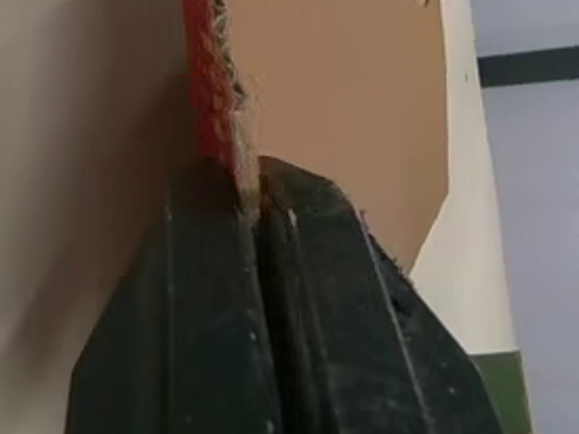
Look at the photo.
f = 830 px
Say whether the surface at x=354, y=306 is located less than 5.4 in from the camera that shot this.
yes
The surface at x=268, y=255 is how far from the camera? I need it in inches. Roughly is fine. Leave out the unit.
3
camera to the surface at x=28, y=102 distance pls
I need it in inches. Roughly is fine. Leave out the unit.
4
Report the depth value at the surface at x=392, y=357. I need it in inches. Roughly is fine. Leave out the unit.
3
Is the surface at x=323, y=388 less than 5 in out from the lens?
yes
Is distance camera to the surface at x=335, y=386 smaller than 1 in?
no
